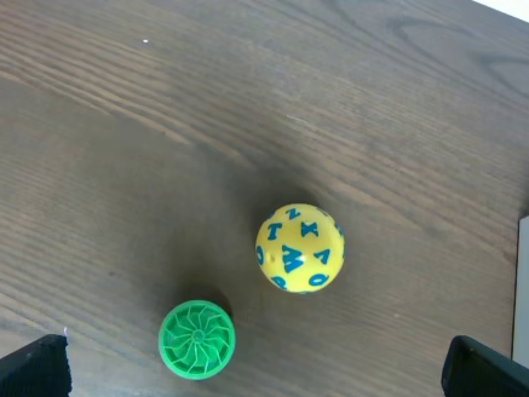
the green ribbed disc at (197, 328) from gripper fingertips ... 17.7 cm.
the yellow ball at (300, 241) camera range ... 26.1 cm.
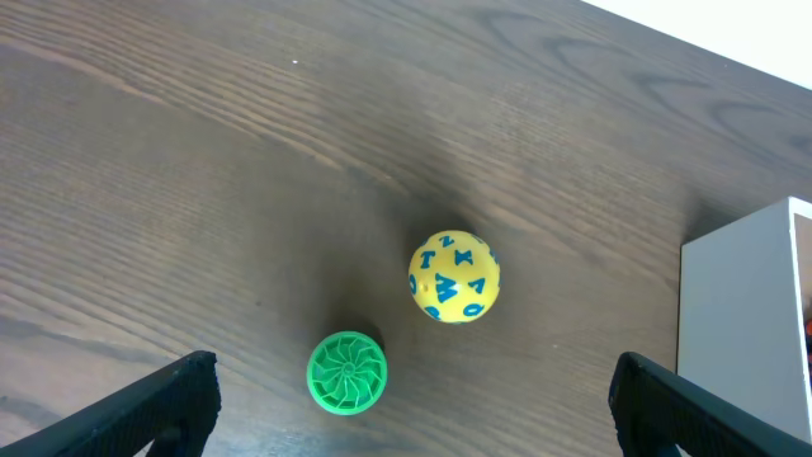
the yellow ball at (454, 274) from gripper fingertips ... 17.1 cm.
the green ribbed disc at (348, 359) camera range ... 26.6 cm.
